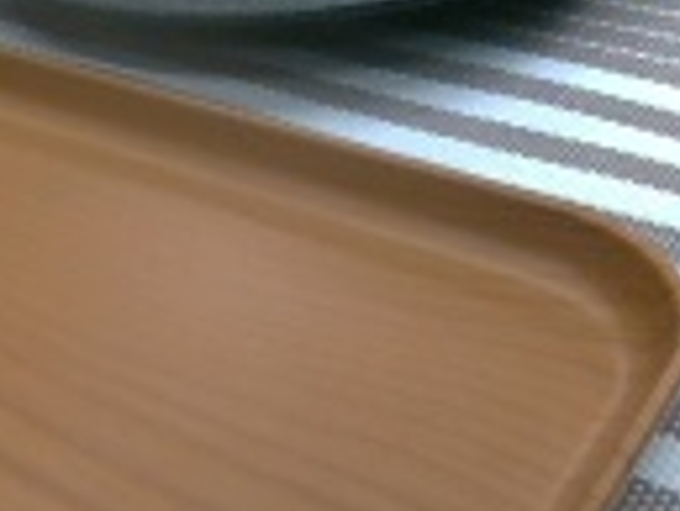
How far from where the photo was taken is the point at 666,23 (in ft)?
1.01

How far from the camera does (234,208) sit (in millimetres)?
238

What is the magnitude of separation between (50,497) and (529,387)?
8.1cm

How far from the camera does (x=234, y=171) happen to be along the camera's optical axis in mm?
247

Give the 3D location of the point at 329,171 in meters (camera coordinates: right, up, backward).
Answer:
(-0.003, 0.017, -0.240)

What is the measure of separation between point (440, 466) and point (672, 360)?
39mm

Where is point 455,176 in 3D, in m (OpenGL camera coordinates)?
(0.020, 0.014, -0.231)

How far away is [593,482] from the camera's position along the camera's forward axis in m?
0.18

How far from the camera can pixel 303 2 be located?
11.48 inches

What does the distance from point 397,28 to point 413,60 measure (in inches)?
0.66

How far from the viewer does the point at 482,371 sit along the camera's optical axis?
200 millimetres

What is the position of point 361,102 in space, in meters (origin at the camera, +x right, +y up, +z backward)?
(0.003, 0.034, -0.275)

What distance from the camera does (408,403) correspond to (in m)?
0.19

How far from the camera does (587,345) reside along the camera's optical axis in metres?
0.21

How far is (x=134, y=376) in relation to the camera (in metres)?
0.20

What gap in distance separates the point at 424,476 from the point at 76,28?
18.0cm
